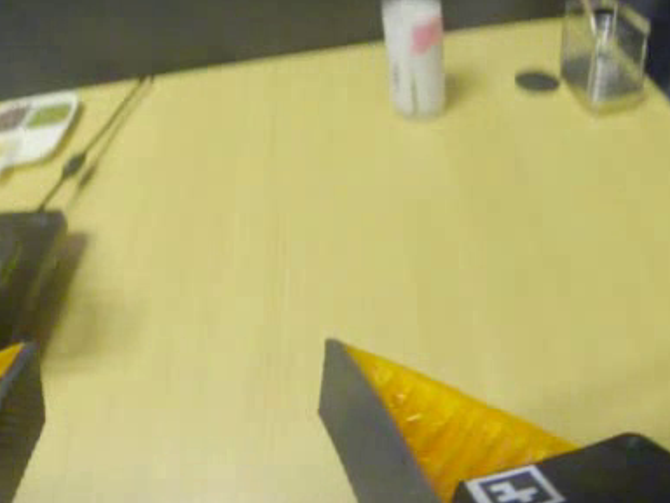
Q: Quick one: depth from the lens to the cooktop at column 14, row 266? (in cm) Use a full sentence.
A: Seen from the camera, the cooktop at column 14, row 266 lies at a depth of 42.7 cm.
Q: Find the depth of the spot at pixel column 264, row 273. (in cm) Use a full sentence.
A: The spot at pixel column 264, row 273 has a depth from the camera of 48.5 cm.
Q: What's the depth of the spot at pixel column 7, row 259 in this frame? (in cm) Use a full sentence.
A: The spot at pixel column 7, row 259 appears at a camera distance of 41.4 cm.
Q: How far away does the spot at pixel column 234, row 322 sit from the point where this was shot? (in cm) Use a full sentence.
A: Seen from the camera, the spot at pixel column 234, row 322 lies at a depth of 45.3 cm.
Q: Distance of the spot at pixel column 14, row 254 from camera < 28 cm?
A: no
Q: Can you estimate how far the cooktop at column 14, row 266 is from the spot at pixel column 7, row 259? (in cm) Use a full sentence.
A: distance from the spot at pixel column 7, row 259 to the cooktop at column 14, row 266 is roughly 1.4 cm
